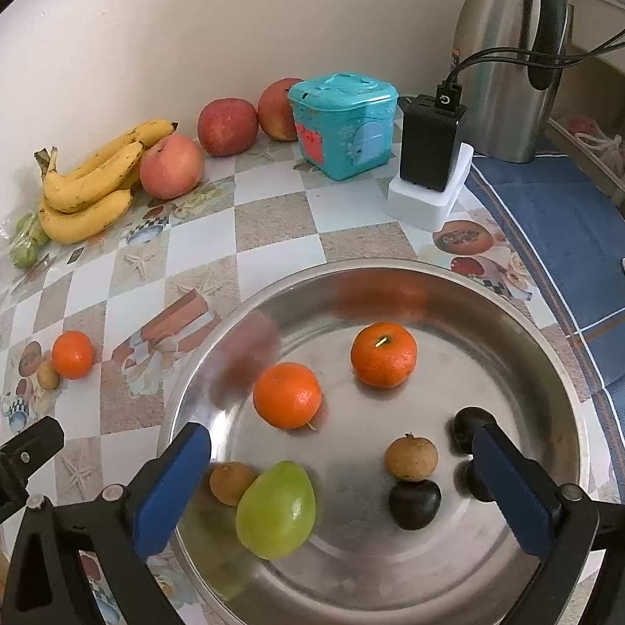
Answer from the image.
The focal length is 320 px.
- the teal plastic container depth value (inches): 8.3
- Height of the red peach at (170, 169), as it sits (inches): 2.2
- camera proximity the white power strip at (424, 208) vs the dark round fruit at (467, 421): dark round fruit
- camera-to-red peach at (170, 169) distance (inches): 9.6
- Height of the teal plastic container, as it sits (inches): 3.4
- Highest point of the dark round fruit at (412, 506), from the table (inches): 0.9
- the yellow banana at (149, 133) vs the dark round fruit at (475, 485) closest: dark round fruit
